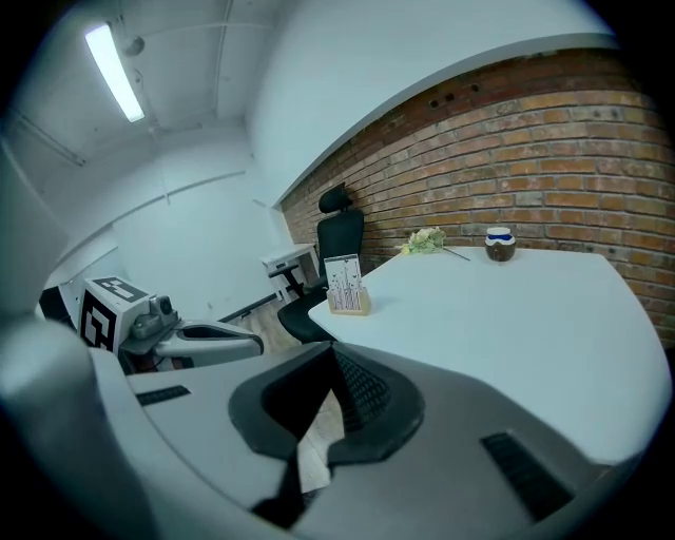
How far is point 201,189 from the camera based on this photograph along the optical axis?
1772mm

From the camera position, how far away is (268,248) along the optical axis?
236.4cm

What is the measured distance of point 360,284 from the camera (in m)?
0.364

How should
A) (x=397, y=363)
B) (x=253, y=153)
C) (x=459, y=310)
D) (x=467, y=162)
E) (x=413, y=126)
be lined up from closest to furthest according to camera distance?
(x=397, y=363), (x=459, y=310), (x=467, y=162), (x=413, y=126), (x=253, y=153)

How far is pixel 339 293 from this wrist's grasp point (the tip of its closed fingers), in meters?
0.289

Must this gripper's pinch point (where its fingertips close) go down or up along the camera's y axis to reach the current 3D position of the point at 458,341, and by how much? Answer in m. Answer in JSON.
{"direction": "down", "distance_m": 0.069}

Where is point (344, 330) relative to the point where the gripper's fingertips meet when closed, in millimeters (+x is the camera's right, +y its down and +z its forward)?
(24, 88, 233)

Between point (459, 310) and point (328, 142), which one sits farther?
point (328, 142)

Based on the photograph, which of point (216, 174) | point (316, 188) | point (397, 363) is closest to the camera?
point (397, 363)

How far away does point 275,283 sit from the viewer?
2.418 meters

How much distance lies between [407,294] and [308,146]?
1.226 metres

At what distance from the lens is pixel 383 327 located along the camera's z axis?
0.310m

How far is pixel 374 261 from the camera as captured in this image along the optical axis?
117.0 cm

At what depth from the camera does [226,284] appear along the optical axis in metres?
2.090

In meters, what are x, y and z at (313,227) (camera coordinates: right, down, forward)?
(-0.257, -0.445, 1.742)

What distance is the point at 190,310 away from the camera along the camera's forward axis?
1.824m

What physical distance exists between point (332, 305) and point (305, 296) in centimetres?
88.2

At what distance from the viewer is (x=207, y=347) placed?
0.112 m

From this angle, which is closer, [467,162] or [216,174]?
[467,162]

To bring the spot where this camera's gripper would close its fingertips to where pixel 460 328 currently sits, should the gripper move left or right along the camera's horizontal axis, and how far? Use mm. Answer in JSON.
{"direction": "right", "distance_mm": 227}

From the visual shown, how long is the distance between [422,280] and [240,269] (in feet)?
7.984

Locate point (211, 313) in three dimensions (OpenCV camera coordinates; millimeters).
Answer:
(-1888, 703, 2001)

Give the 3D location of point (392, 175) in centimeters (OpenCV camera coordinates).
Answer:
(30.7, -50.3, 78.1)

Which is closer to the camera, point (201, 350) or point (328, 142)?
point (201, 350)

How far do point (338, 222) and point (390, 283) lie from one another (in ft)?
2.540

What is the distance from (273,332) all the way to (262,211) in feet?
5.789

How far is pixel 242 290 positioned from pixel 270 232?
0.997 meters
